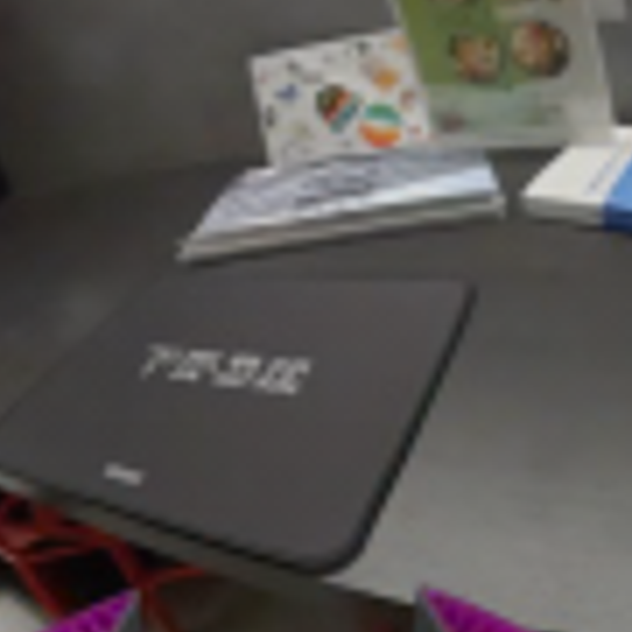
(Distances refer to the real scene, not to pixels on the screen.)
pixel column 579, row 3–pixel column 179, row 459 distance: 55.4 cm
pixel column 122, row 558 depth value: 103.7 cm
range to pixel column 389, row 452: 30.5 cm
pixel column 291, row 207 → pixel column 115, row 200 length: 37.4 cm
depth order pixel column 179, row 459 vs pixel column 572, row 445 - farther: Pixel column 179, row 459
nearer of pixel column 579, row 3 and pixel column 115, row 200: Pixel column 579, row 3
